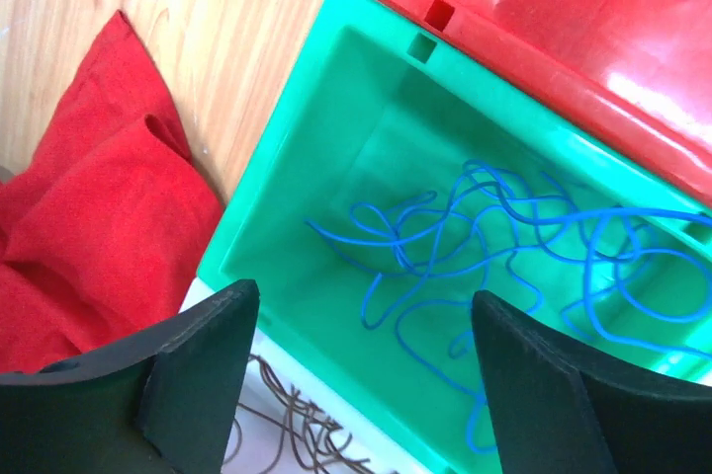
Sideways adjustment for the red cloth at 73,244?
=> 181 mm left.
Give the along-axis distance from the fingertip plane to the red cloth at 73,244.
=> 81 mm.
